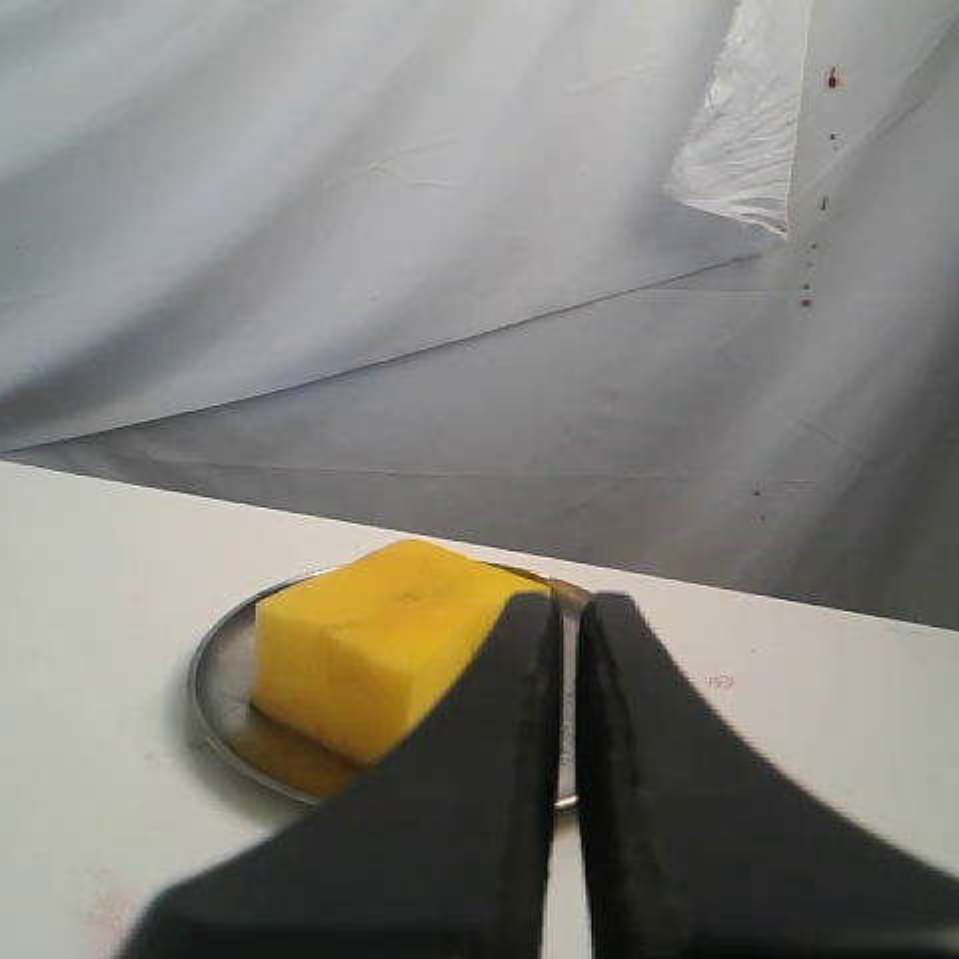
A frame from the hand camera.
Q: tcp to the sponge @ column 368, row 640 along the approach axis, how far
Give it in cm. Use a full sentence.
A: Along where the gripper points, the separation between its tips and the sponge @ column 368, row 640 is 30.3 cm.
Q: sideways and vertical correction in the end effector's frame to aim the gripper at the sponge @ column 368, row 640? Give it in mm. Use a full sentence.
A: Aligning the claw with the sponge @ column 368, row 640 in the tool frame takes 87 mm to the left and 177 mm down.
